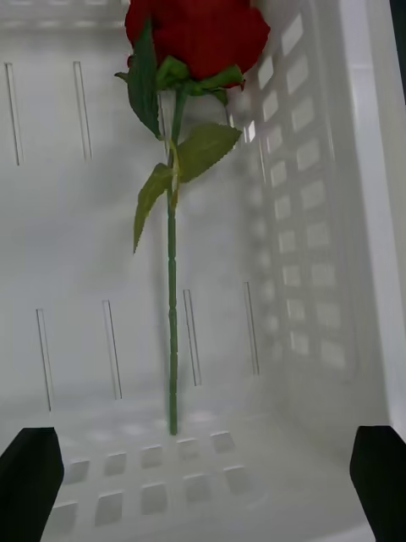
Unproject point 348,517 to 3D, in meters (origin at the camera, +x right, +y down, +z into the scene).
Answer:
(0.073, 0.121, 0.162)

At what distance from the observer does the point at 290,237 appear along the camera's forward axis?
9.24 inches

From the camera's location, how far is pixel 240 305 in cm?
26.0

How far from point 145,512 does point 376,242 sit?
193mm

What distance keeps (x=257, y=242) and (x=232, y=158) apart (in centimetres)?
6.9

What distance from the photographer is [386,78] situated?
0.288 m

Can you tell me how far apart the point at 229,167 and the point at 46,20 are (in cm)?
16.7

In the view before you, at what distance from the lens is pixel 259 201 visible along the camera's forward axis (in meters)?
0.263

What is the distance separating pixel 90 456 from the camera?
0.236 m

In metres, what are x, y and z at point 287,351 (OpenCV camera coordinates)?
(0.066, 0.059, 0.247)

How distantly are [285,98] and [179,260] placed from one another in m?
0.133

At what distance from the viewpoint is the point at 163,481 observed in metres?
0.209

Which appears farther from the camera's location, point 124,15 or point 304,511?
point 124,15

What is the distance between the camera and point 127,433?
0.246 m

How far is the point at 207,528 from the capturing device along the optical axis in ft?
0.549

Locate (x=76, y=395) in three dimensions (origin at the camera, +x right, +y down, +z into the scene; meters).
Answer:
(-0.089, 0.090, 0.241)

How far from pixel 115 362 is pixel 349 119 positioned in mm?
215

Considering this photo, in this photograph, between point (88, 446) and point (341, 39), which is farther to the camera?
point (88, 446)

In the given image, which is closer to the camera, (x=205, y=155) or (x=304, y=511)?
(x=304, y=511)

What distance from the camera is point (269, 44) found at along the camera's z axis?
0.227 metres

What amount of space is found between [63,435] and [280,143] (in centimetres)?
26.0
